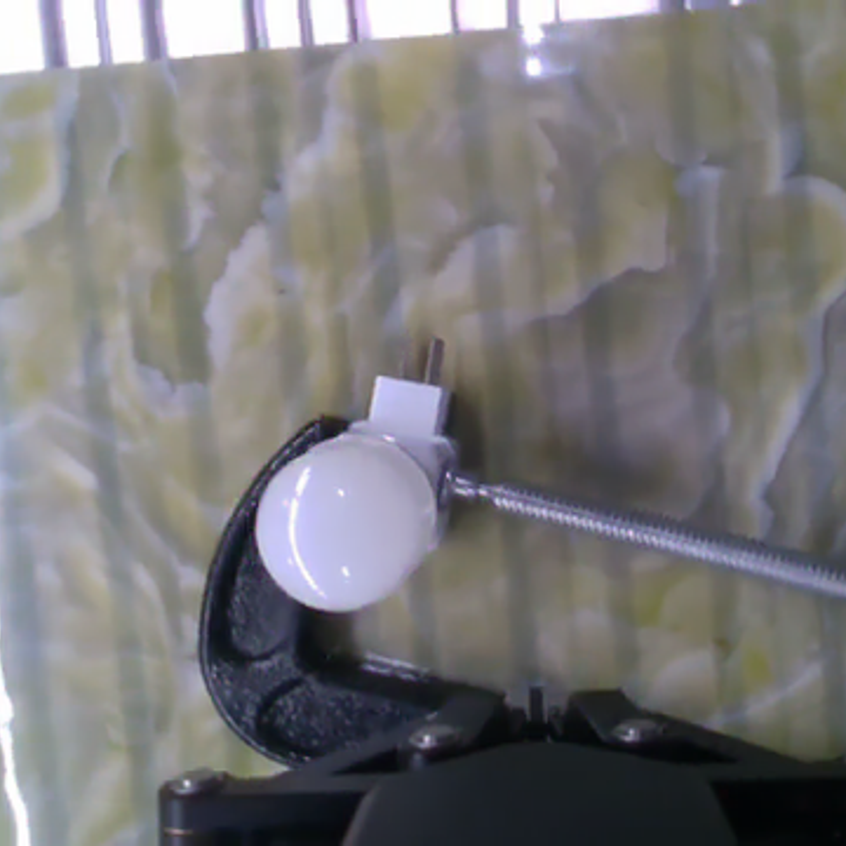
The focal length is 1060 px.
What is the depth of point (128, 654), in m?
0.431
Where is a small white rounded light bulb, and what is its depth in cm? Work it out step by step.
Pixel: (348, 508)
Edge pixels: (281, 586), (411, 457)
Span in the image = √((411 - 281)² + (586 - 457)²) = 183 px
True span ≈ 5.5 cm
Depth = focal length × true span / span in the image = 1060 × 5.5 / 183 = 31.9 cm
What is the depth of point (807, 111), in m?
0.401
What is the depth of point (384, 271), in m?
0.414
